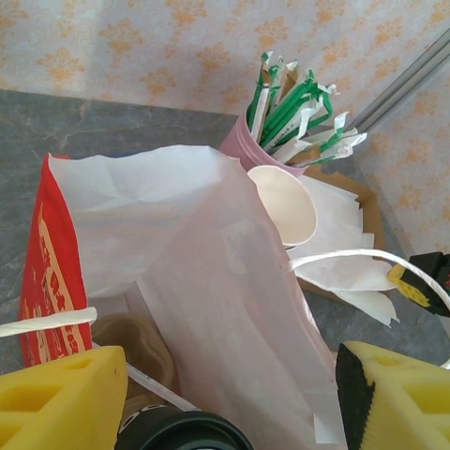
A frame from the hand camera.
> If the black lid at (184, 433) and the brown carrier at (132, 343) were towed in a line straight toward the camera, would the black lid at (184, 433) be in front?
yes
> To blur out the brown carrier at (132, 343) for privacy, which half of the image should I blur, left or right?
left
